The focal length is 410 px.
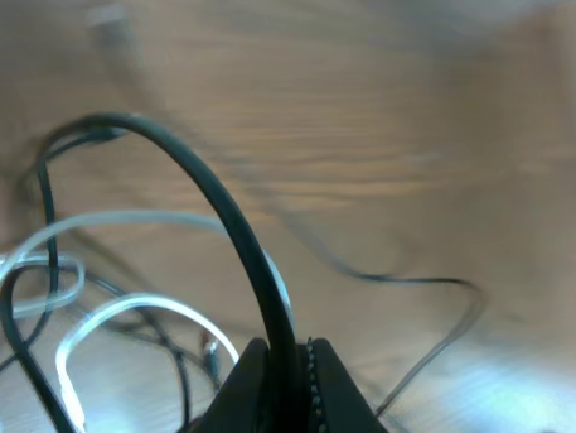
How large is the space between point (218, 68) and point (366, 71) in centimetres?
19.7

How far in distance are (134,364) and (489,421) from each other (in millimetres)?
456

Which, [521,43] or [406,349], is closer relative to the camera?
[406,349]

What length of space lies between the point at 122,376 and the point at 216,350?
7.6cm

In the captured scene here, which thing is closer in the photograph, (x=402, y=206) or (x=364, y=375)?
(x=364, y=375)

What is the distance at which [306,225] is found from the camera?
16.51 inches

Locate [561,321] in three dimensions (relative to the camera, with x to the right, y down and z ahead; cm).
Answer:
(44.0, 16.8, 65.1)

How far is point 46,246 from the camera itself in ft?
0.971

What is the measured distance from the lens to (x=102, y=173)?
0.324m

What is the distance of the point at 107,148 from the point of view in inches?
12.93

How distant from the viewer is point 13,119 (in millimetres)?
297

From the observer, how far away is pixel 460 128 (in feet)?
1.917

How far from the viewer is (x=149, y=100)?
35.2 cm

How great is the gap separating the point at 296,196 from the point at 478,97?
1.251 feet

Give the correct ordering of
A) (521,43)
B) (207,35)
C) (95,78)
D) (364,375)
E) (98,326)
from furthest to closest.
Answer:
(521,43)
(364,375)
(207,35)
(95,78)
(98,326)

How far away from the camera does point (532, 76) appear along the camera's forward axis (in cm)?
72.3

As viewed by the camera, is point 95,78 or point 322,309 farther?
point 322,309

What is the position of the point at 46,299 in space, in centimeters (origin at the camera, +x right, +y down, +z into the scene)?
(-17.3, 5.9, 29.1)

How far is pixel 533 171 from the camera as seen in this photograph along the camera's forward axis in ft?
2.208

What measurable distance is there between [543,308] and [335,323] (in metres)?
0.408

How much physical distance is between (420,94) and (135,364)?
0.467 metres

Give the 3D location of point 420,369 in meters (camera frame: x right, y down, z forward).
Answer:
(0.153, 0.177, 0.472)

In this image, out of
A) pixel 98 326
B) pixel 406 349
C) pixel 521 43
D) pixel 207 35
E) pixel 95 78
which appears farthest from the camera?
pixel 521 43
